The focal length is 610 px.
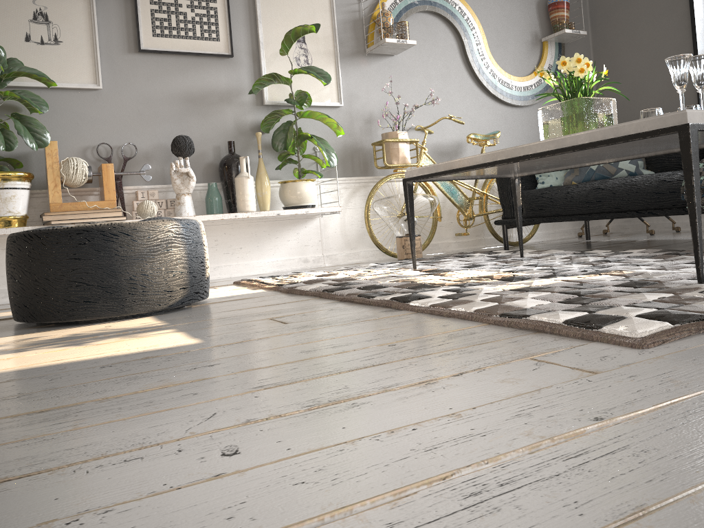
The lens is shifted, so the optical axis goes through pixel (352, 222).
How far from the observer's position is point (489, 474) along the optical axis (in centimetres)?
62

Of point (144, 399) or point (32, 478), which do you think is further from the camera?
point (144, 399)

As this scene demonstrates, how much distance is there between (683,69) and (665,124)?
0.40m

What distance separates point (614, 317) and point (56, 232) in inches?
68.4

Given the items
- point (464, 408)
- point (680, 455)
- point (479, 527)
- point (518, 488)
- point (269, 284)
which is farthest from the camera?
point (269, 284)

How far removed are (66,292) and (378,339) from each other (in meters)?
1.21

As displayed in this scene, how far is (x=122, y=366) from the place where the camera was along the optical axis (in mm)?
1316

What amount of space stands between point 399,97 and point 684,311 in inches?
127

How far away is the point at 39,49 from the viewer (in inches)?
132

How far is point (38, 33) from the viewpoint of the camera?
3.35m

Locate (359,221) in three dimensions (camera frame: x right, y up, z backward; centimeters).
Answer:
(5, 1, -427)

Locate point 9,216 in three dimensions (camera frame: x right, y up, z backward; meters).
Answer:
(-1.69, 0.03, -3.00)

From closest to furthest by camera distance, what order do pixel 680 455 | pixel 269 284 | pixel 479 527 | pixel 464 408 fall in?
pixel 479 527
pixel 680 455
pixel 464 408
pixel 269 284

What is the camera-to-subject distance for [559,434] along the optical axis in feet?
2.28

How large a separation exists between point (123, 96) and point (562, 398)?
333 centimetres

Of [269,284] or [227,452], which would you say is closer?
[227,452]

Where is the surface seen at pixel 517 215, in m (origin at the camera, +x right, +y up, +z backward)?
(0.89, 0.04, -3.27)

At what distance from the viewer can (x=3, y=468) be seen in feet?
2.43

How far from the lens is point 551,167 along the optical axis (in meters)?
2.87

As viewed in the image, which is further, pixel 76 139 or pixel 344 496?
pixel 76 139

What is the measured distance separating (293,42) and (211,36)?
1.70ft

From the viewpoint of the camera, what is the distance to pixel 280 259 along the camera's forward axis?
3.98 metres

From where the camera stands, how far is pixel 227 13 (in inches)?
152
